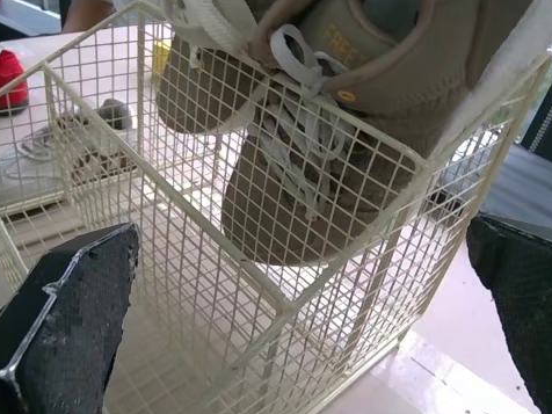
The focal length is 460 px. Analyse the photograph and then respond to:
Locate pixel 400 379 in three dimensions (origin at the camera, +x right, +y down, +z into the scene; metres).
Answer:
(0.084, 0.117, 0.311)

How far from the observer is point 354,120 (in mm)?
183

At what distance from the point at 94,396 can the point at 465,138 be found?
155 mm

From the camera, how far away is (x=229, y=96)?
23.7cm

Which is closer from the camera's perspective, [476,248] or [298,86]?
[476,248]

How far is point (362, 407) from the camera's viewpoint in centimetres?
28.9

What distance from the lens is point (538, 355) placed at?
0.079m

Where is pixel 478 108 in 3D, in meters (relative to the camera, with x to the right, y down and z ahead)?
(0.079, -0.038, 0.175)

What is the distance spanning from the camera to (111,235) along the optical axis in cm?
8.9

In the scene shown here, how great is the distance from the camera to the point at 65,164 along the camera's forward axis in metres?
0.353

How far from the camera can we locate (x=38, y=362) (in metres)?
0.060

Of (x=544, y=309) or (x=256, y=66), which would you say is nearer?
(x=544, y=309)

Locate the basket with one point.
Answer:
(244, 288)

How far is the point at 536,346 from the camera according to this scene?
0.259 feet

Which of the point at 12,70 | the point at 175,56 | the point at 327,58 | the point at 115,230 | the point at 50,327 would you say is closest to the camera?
the point at 50,327

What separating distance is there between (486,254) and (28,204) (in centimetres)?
37.2

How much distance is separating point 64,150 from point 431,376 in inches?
12.44

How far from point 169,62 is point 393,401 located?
25.3 centimetres
